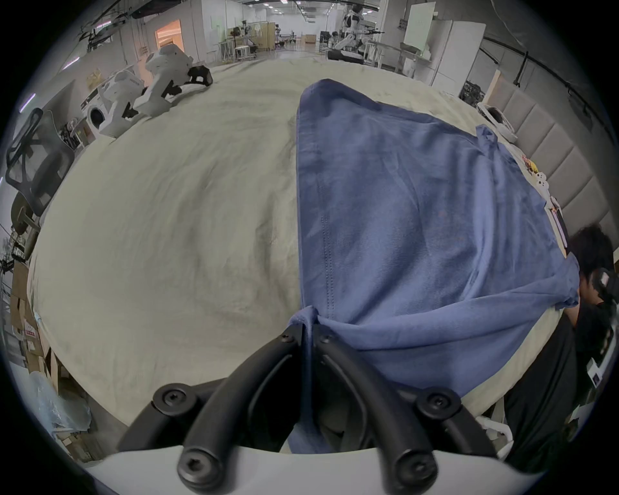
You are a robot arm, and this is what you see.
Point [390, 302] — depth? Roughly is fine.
~4 in

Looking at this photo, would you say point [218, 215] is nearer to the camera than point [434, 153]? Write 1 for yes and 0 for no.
1

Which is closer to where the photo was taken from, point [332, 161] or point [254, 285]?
point [254, 285]

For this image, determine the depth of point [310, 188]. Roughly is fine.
~5 in

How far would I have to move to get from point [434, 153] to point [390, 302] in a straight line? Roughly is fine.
~8 in

